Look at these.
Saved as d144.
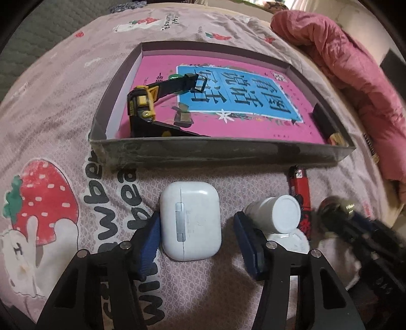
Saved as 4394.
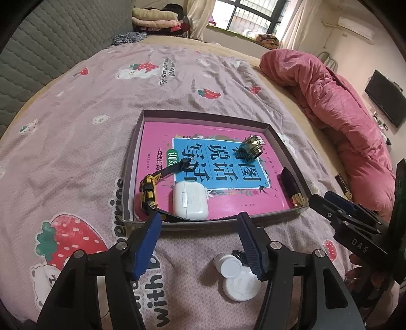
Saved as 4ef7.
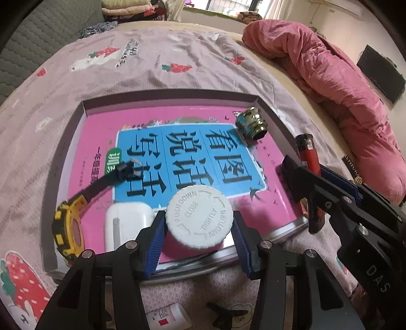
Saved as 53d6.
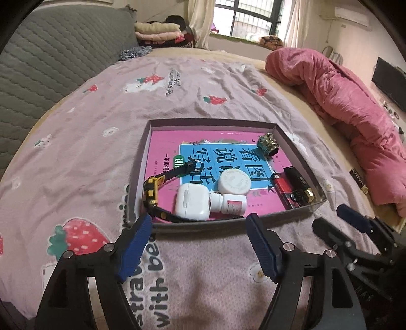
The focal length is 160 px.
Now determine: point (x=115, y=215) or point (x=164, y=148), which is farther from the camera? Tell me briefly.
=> Point (x=164, y=148) is deeper.
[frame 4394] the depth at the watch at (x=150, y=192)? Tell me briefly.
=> I'd say 0.163 m.
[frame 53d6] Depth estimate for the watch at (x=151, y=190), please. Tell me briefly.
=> It's roughly 0.175 m from the lens.
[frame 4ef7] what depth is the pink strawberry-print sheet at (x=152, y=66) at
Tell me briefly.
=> About 0.284 m.
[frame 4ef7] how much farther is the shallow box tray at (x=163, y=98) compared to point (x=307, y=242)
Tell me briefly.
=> Around 0.063 m, I think.
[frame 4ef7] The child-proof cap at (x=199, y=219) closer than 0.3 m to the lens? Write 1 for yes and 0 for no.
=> 1
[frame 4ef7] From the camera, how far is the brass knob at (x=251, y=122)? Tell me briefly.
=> Maybe 0.191 m.
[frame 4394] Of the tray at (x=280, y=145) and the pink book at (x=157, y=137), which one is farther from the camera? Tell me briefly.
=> The tray is further.
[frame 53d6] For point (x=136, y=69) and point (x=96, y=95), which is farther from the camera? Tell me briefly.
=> Point (x=136, y=69) is further.
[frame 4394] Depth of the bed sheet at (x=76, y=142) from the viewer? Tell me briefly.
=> 0.219 m.
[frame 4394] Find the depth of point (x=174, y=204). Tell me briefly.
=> Somewhere near 0.189 m.
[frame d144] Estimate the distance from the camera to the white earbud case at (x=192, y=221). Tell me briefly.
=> Somewhere near 0.100 m.
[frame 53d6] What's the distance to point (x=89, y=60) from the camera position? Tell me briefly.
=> It's roughly 0.546 m from the lens.
